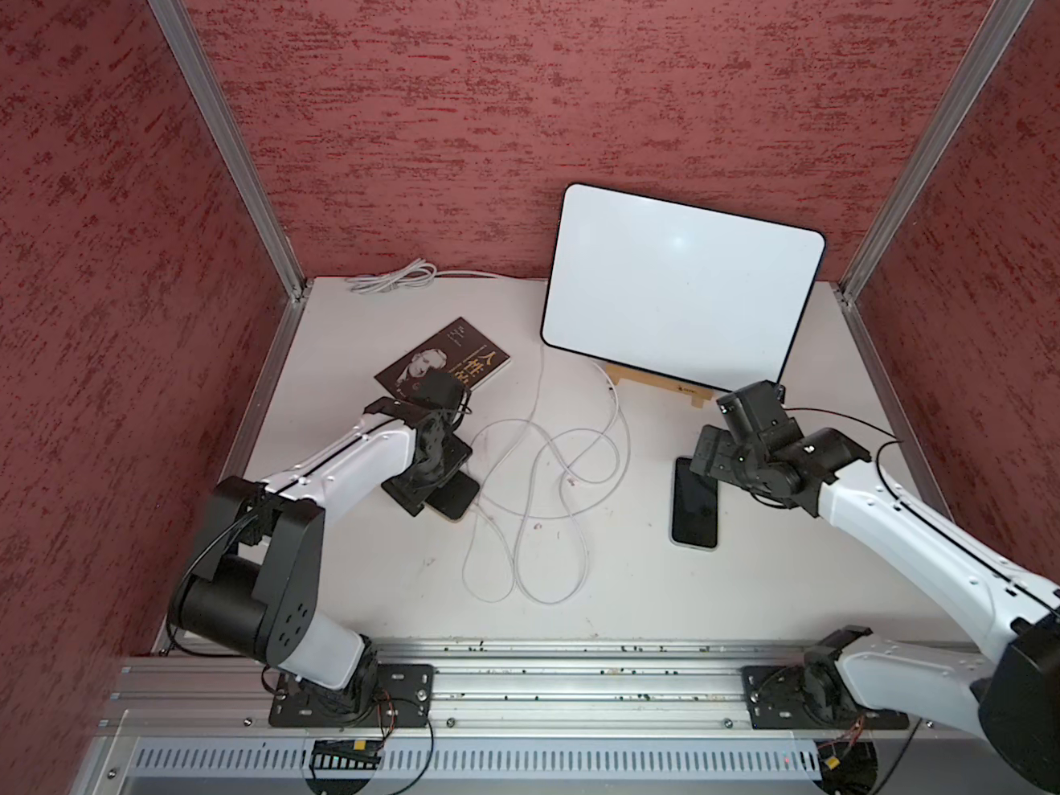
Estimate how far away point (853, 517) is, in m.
0.538
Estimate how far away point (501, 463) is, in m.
0.954
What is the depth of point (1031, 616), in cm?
42.2
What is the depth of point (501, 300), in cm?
122.1
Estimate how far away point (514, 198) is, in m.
1.109
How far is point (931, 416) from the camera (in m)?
1.025
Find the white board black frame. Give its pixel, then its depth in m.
(707, 296), 0.917 m
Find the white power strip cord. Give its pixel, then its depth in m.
(419, 269), 1.211 m
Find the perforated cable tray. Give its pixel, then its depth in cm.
(263, 760), 70.9 cm
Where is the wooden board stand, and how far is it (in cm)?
(700, 396), 101.7 cm
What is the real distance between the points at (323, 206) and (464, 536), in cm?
68.0
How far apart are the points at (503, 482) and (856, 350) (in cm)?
74.1
